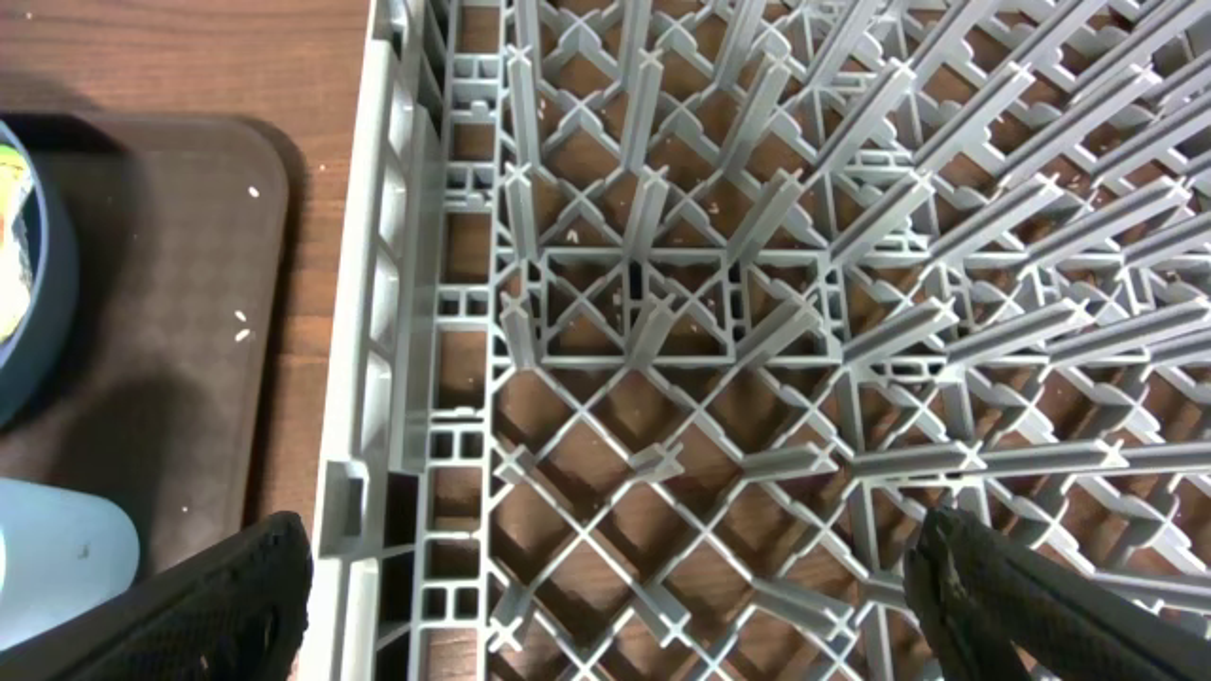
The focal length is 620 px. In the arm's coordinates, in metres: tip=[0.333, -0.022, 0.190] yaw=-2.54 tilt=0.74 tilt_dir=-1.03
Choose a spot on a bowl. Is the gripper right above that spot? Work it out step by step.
Bowl: at (31, 349)
Where the gripper would land: (577, 545)
Error right in the picture ≈ -0.230 m
Error up in the picture ≈ 0.075 m
Picture right, in the arm's axes = (cos(yaw), sin(yaw)) = (cos(-2.54), sin(-2.54)) = (-0.824, -0.566)
Picture up, in the arm's axes = (-sin(yaw), cos(yaw)) = (0.566, -0.824)
Move = error right * picture right + error up * picture up = -0.230 * (-0.824, -0.566) + 0.075 * (0.566, -0.824) = (0.232, 0.068) m
Goal = tip + move = (0.333, -0.022) + (0.232, 0.068) = (0.565, 0.046) m
Length of the move = sqrt(0.232^2 + 0.068^2) = 0.242 m
Lined up (within 0.02 m)? 0.242 >= 0.02, so no
